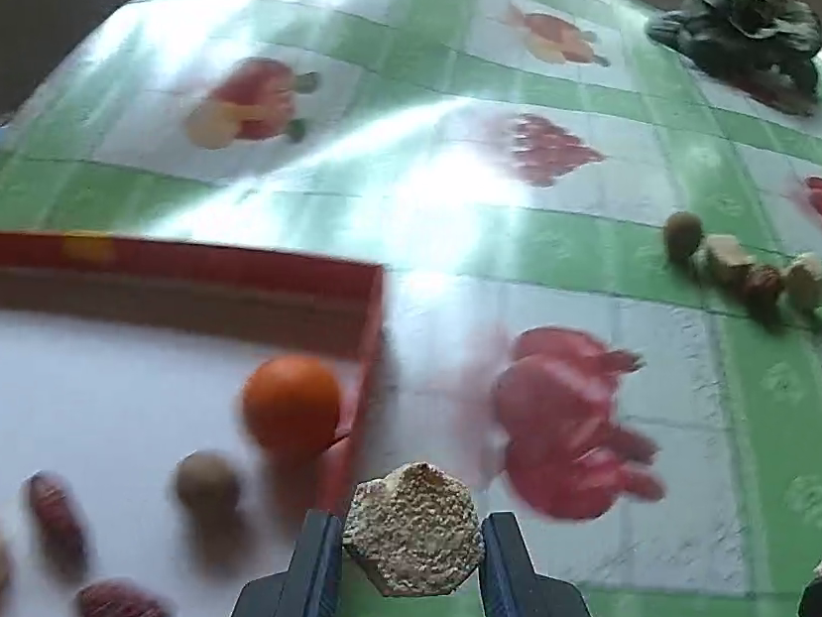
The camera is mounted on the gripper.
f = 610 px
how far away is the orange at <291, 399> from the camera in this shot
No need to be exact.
18 centimeters
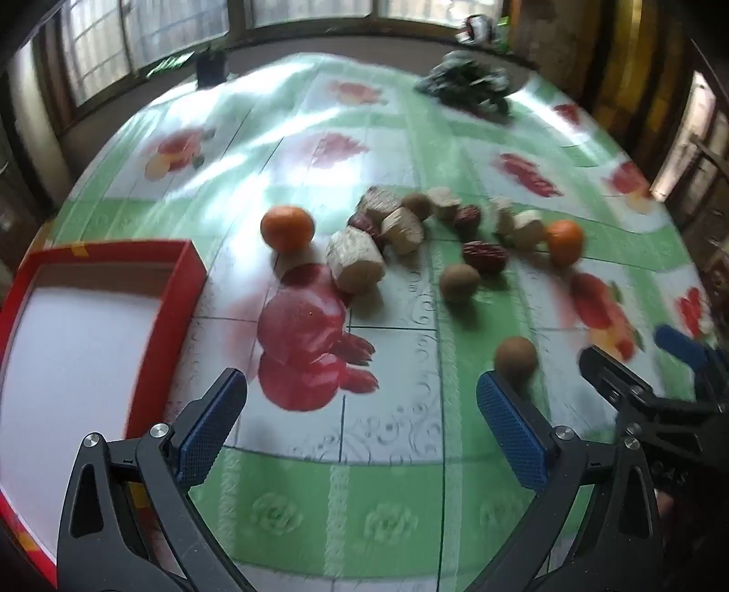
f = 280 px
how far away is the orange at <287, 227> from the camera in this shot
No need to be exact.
16 centimeters
